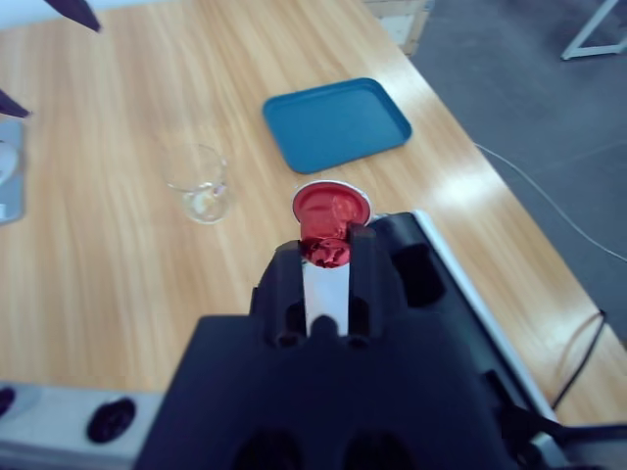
Behind the point at (505, 128), at a greater camera distance, sits the point at (538, 25), by 21.1 inches.
Looking at the point at (52, 195) and the point at (184, 98), the one further back is the point at (184, 98).
A string stretched from the point at (505, 128) to the point at (184, 98) would measure 69.3 inches.
In this image, the depth of the point at (188, 221) is roughly 15.9 inches.
The estimated depth of the point at (574, 121) from the camera is 68.5 inches.
Relative to the camera, the point at (160, 387) sits at a depth of 12.5 inches.
